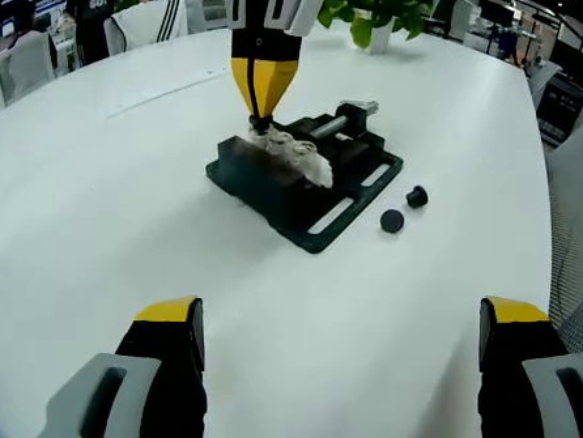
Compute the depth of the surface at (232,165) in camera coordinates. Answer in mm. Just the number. 206
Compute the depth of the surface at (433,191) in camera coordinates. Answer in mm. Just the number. 241
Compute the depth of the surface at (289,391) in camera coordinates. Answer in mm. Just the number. 127
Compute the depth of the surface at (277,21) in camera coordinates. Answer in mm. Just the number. 139
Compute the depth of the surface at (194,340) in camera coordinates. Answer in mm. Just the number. 88
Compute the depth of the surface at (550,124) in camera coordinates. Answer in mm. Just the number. 1685
